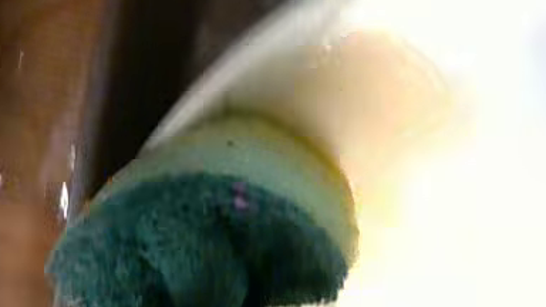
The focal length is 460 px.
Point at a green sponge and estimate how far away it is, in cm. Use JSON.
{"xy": [213, 228], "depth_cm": 7.5}
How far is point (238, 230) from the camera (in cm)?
7.6
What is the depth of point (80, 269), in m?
0.080
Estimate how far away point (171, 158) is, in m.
0.078
